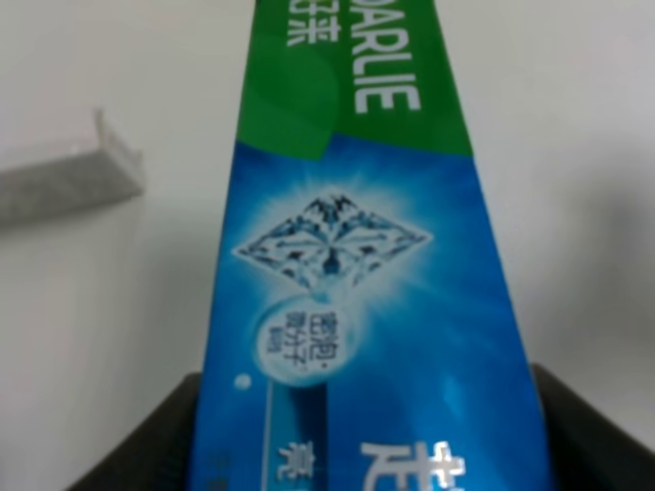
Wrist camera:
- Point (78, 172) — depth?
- That's 33.9 cm.
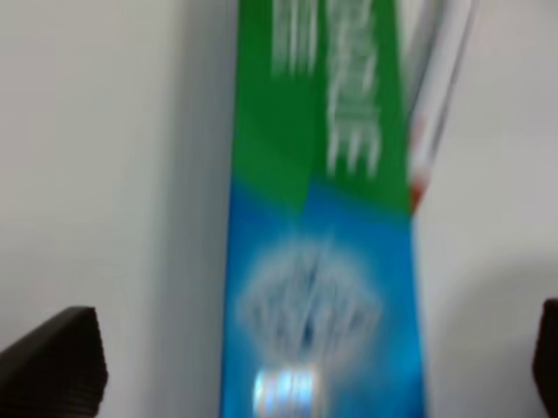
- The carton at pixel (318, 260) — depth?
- That's 16.6 cm.
